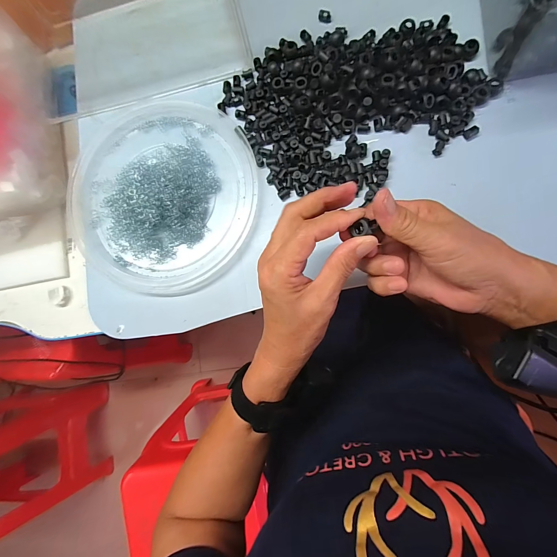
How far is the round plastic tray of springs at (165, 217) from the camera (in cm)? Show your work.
Endpoints: (165, 100), (165, 296)
True span ≈ 23.1 cm
Span in pixels = 296 - 100 = 196 px
Focal length ≈ 290 px
Depth = focal length * true span / span in pixels = 290 * 23.1 / 196 = 34.2 cm
